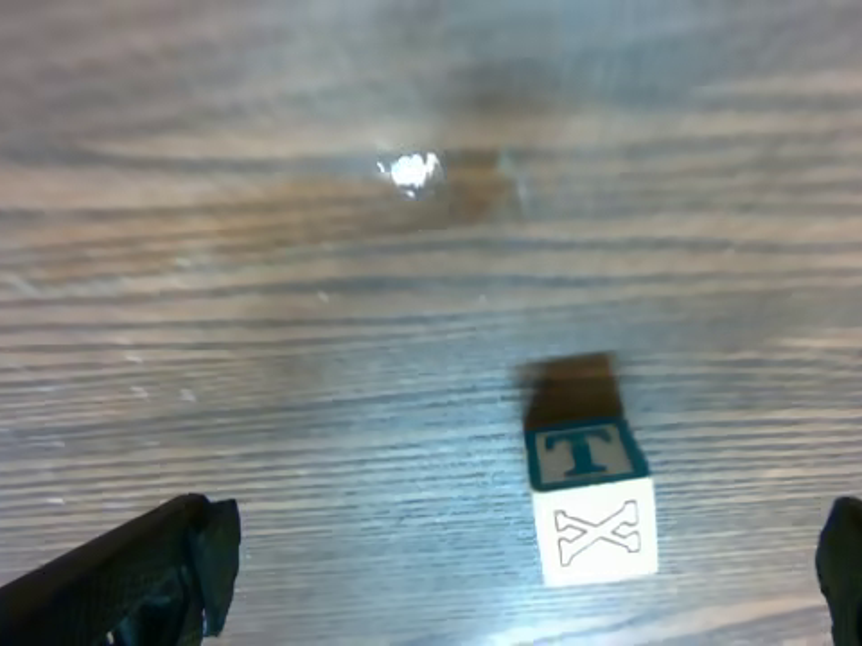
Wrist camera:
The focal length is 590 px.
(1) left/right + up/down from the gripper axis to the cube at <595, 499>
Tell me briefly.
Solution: The gripper should go 22 mm right and 27 mm down.
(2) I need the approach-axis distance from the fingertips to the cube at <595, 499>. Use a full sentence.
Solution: Only counting the approach direction, the cube at <595, 499> is forward of the fingertip plane by 37 mm.
